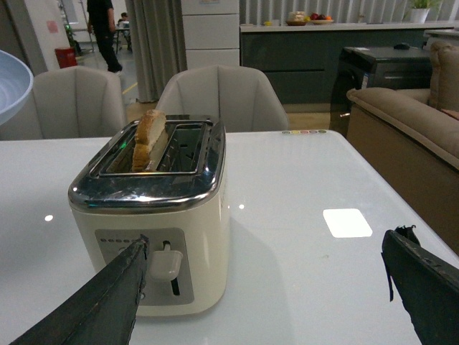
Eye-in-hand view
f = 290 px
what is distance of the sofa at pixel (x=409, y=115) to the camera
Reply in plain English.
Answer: I'd say 1.202 metres.
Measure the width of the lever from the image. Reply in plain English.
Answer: 0.026 metres
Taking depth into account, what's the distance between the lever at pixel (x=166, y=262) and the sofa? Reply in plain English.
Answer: About 1.295 metres.
